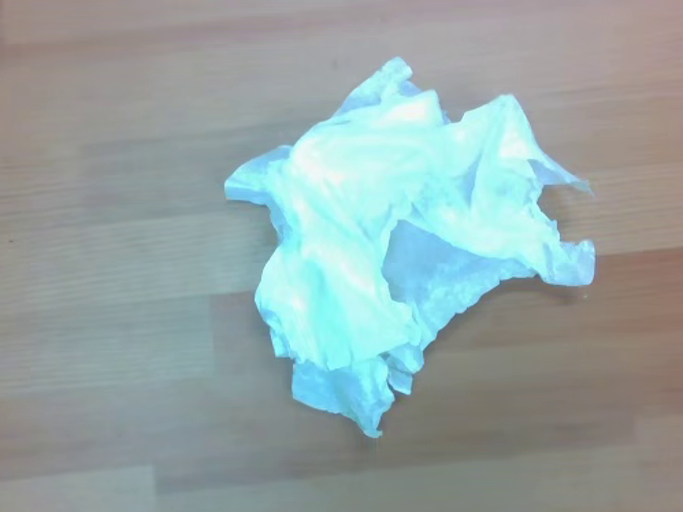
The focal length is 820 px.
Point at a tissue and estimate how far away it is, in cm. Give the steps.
Pixel: (404, 208)
Opposite edges: (270, 329), (534, 138)
Size in the image = sqrt((534 - 270)^2 + (329 - 138)^2) = 326 px
True size ≈ 15.4 cm
Distance = focal length * true size / size in the image = 820 * 15.4 / 326 = 38.7 cm
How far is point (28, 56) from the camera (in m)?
0.419
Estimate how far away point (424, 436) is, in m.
0.410
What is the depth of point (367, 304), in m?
0.375
